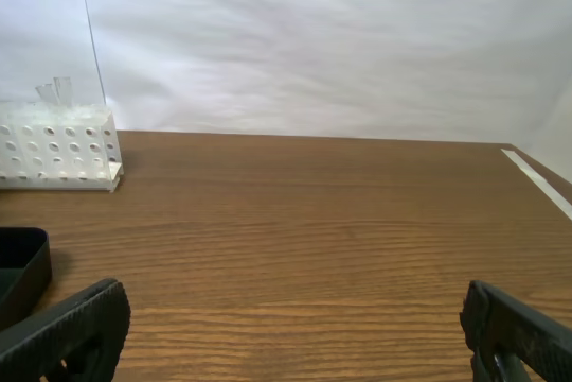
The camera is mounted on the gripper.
Looking at the image, how far left or right of the fingertips is the black tray seen at (2, 254)?
Left by 262 millimetres.
How far is the black tray seen at (2, 254) beyond where the jaws currently end, along the gripper axis?
166 millimetres.
